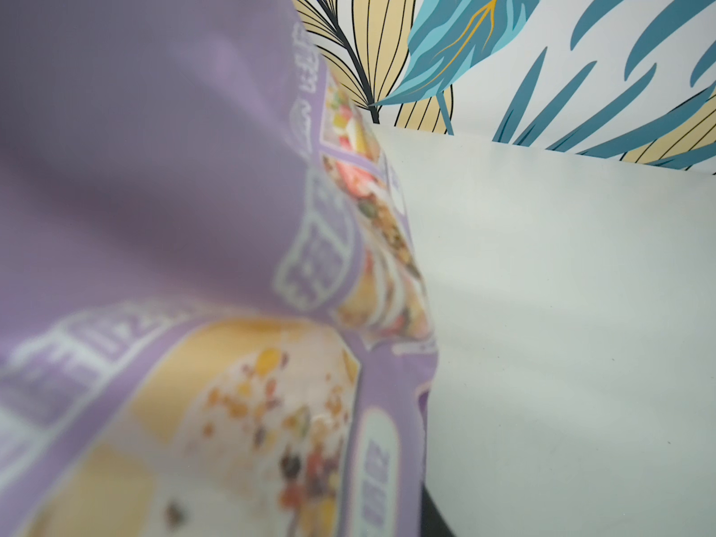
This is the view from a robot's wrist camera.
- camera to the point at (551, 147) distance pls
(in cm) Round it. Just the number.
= 44
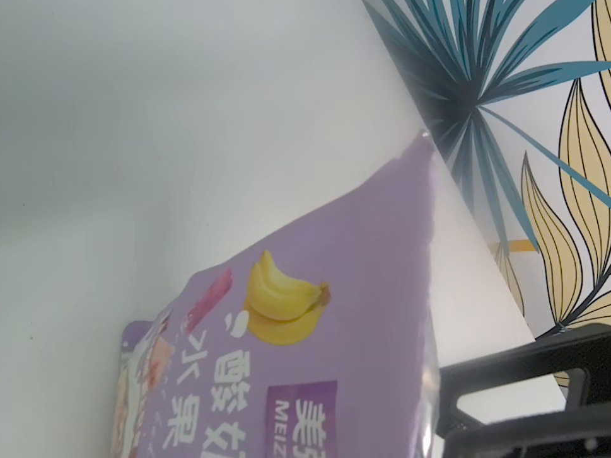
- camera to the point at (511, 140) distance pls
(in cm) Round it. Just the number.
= 49
